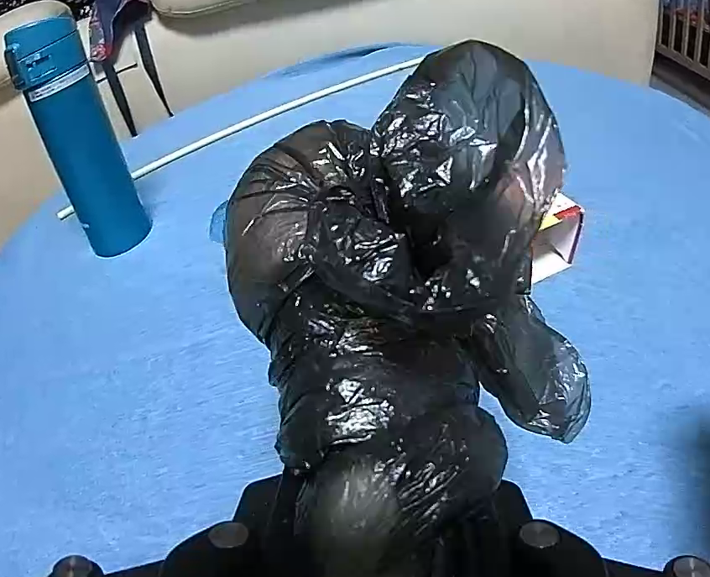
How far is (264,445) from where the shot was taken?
0.873ft

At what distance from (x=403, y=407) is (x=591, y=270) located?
0.967ft

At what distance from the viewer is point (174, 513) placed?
0.785 feet

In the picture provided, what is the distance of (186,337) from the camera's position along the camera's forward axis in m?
0.340

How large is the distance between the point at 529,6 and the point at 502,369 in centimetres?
82.9

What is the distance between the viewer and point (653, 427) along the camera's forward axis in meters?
0.234

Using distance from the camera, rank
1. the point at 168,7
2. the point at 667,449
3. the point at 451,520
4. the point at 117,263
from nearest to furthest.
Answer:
1. the point at 451,520
2. the point at 667,449
3. the point at 117,263
4. the point at 168,7

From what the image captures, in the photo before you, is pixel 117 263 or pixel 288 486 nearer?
pixel 288 486

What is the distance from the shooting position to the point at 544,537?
70 millimetres

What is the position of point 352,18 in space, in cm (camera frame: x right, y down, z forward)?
(-0.8, -42.2, 72.7)

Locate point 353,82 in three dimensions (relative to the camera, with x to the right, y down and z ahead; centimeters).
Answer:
(-0.3, -28.0, 66.4)

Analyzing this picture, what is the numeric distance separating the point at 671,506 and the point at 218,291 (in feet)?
1.057

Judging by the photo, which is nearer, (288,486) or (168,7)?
(288,486)

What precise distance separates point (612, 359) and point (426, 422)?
0.778 feet

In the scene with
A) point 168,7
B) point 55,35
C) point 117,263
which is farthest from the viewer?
point 168,7

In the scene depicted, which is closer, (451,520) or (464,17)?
(451,520)

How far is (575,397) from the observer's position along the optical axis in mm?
115

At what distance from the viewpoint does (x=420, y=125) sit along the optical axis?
0.247 feet

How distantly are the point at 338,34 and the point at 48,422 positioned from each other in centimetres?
68.4

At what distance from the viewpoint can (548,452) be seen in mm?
236

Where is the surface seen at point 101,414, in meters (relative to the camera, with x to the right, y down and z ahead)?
(-0.165, 0.080, 0.298)

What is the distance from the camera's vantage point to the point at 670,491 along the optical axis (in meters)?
0.204

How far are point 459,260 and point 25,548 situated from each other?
29.8cm
